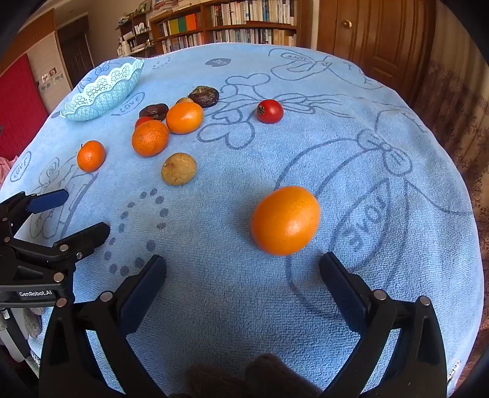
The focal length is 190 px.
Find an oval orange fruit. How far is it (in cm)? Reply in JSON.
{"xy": [284, 223], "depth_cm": 9.2}
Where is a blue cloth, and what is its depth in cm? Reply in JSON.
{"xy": [398, 221], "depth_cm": 11.1}
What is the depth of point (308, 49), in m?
0.391
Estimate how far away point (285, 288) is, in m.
0.098
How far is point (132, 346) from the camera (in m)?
0.074
